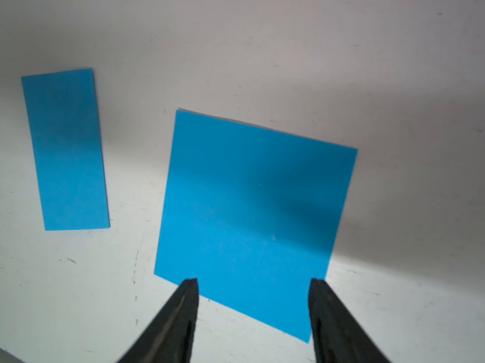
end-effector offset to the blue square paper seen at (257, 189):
right 0.2 inches, up 0.3 inches, forward 2.4 inches
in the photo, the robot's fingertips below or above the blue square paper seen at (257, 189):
below
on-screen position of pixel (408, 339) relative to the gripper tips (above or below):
below
